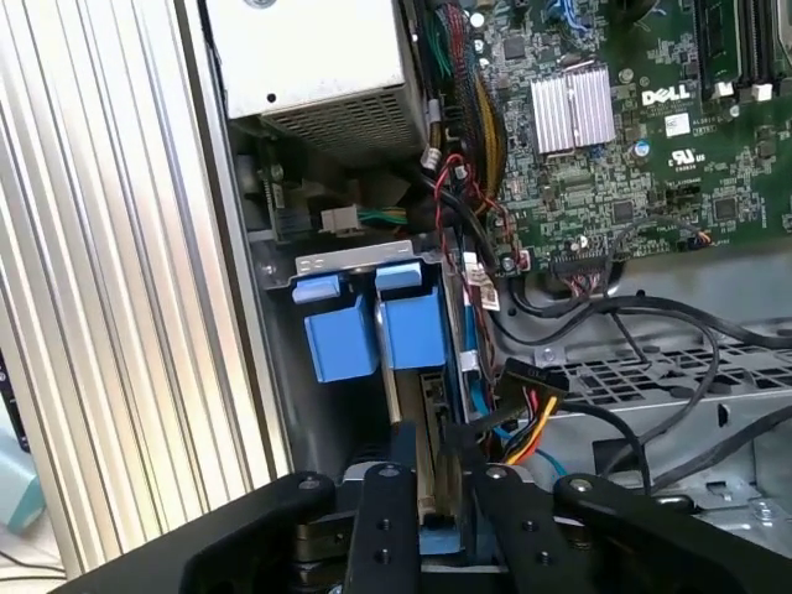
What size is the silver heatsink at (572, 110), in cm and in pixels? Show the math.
Real span ≈ 4.4 cm
Opposite edges: (534, 116), (612, 105)
Span in the image = √((612 - 534)² + (116 - 105)²) = 79 px
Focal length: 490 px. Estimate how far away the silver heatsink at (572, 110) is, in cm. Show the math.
Depth = focal length × real span / span in the image = 490 × 4.4 / 79 = 27.3 cm
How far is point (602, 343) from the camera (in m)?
0.318
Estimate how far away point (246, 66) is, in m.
0.166
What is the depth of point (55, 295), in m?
0.378
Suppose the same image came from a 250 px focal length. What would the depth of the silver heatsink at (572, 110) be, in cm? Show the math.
Depth = focal length × real span / span in the image = 250 × 4.4 / 79 = 13.9 cm
